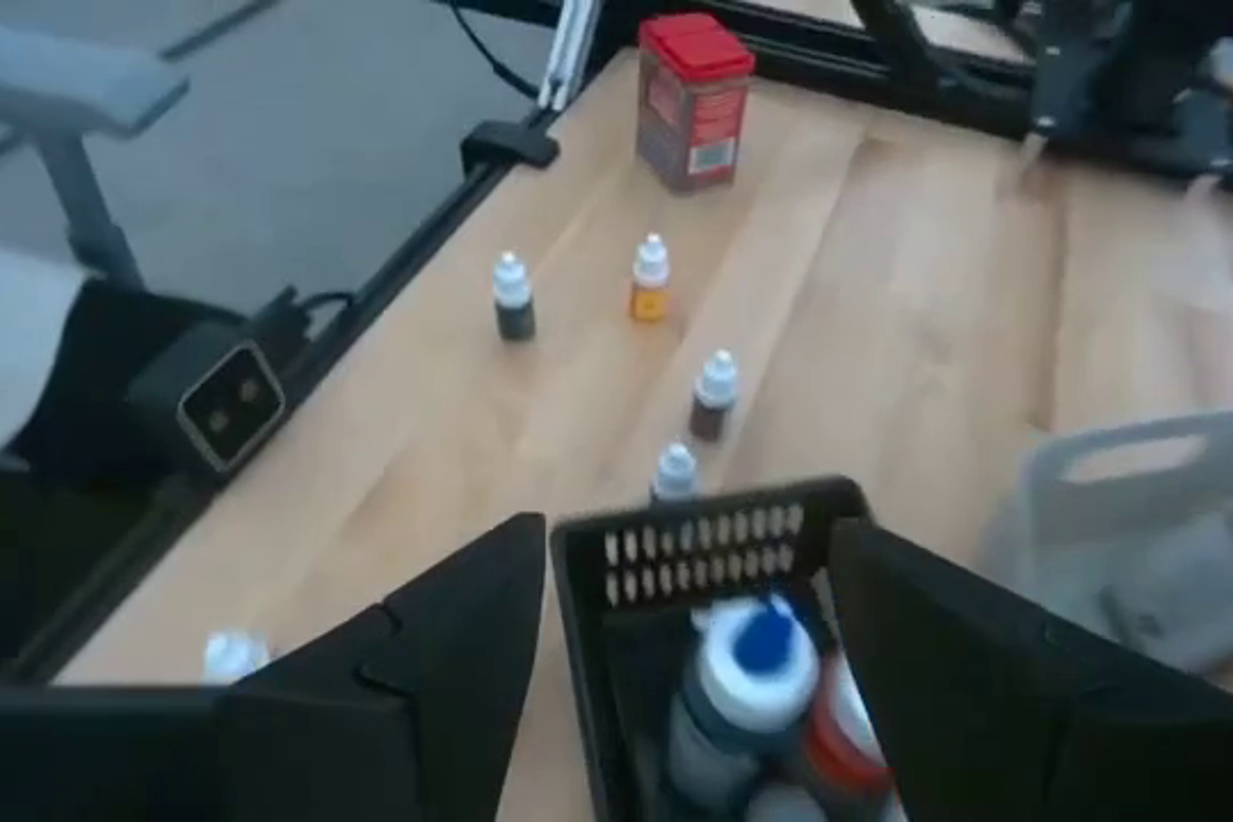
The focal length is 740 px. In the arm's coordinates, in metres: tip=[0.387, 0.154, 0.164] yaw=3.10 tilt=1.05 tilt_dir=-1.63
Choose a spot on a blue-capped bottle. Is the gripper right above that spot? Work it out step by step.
Blue-capped bottle: at (759, 651)
Spot straight below the gripper: (646, 809)
Error right in the picture ~ 0.022 m
Error up in the picture ~ 0.015 m
Picture right, in the arm's axes = (cos(yaw), sin(yaw)) = (cos(3.10), sin(3.10)) = (-0.999, 0.042)
Picture up, in the arm's axes = (-sin(yaw), cos(yaw)) = (-0.042, -0.999)
Move = error right * picture right + error up * picture up = 0.022 * (-0.999, 0.042) + 0.015 * (-0.042, -0.999) = (-0.023, -0.014) m
Target = tip + move = (0.387, 0.154) + (-0.023, -0.014) = (0.364, 0.140) m
Distance to move = sqrt((-0.023)**2 + (-0.014)**2) = 0.027 m
Lined up (within 0.02 m)? 0.027 >= 0.02, so no
